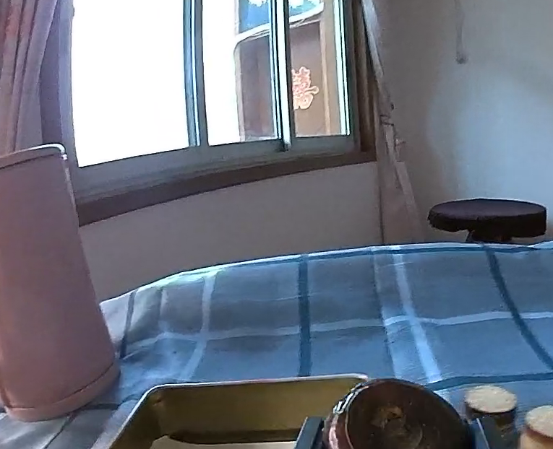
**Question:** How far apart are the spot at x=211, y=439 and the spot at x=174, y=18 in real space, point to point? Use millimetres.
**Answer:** Around 1561 mm.

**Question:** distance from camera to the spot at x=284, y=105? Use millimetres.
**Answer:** The depth is 1973 mm.

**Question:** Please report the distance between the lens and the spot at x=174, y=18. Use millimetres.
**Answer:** Its depth is about 1495 mm.

